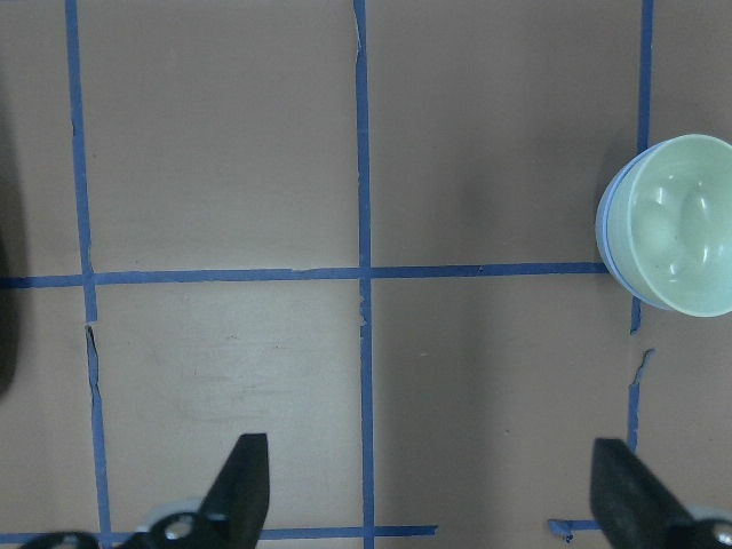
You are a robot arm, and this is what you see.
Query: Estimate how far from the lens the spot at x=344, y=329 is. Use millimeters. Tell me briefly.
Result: The camera sees the spot at x=344, y=329 at a depth of 477 millimeters.
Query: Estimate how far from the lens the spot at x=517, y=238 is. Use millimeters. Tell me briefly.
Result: From the lens, the spot at x=517, y=238 is about 470 millimeters away.
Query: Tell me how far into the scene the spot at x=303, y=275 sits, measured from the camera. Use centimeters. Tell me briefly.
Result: Measured from the camera, the spot at x=303, y=275 is 47.1 centimeters away.
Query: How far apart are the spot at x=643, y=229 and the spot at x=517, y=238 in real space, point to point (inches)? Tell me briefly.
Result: The spot at x=517, y=238 lies at a distance from the spot at x=643, y=229 of about 4.2 inches.
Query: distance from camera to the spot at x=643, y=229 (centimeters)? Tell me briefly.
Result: Measured from the camera, the spot at x=643, y=229 is 45.7 centimeters away.
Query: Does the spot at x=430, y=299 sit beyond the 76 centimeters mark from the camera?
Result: No.
